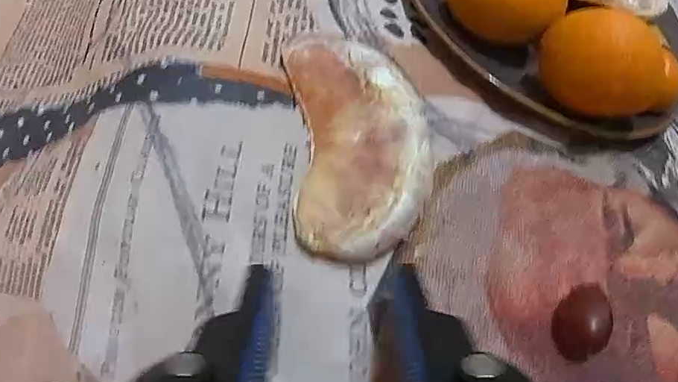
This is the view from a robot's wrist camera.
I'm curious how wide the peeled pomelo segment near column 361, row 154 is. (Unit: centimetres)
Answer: 4.4
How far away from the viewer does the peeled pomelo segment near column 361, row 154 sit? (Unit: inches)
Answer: 6.4
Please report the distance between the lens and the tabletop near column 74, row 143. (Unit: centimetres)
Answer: 15.7
